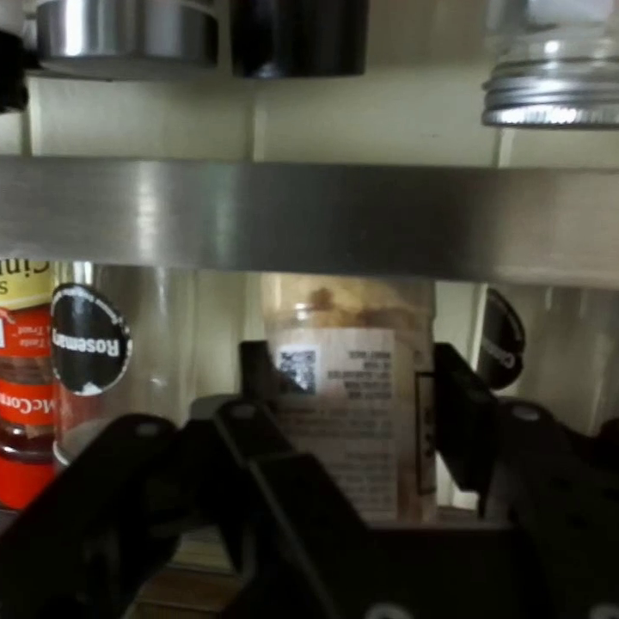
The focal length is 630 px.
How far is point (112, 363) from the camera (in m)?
0.17
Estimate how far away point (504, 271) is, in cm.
13.6
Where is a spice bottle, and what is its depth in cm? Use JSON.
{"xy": [346, 323], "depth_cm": 14.4}
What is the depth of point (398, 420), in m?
0.14
